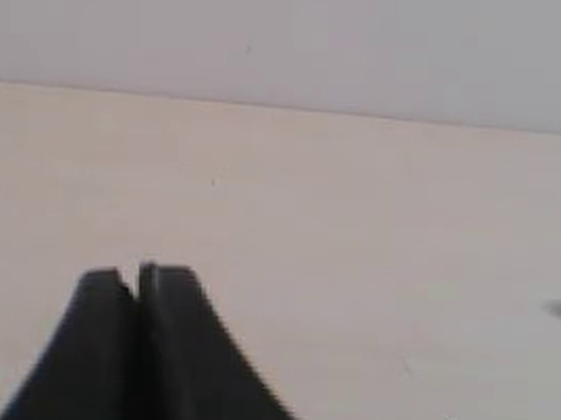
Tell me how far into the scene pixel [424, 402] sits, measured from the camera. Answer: roughly 475 mm
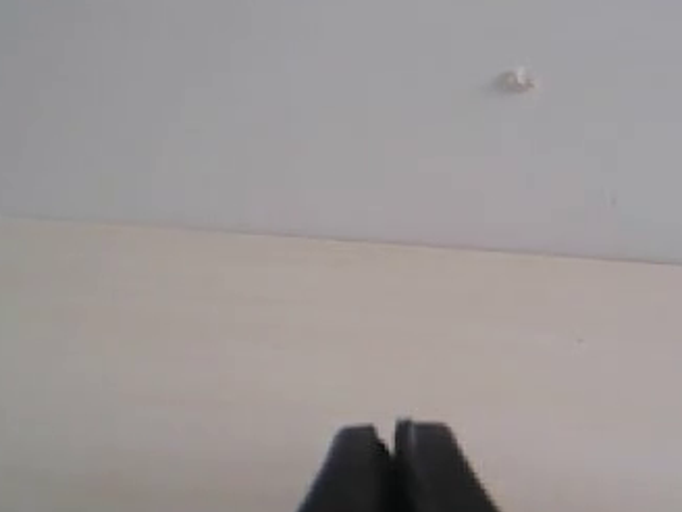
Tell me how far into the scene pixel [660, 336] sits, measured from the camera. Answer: roughly 602 mm
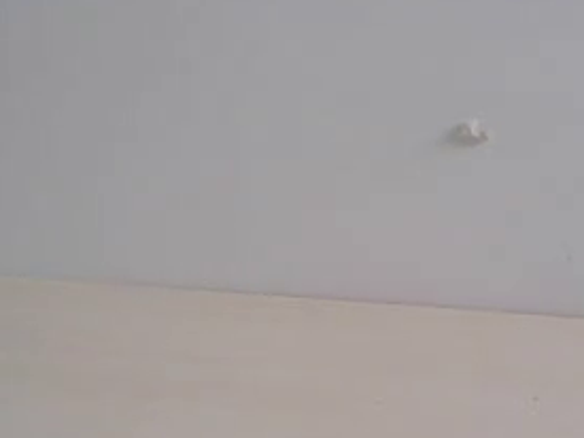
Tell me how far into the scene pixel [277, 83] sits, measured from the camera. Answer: roughly 645 mm
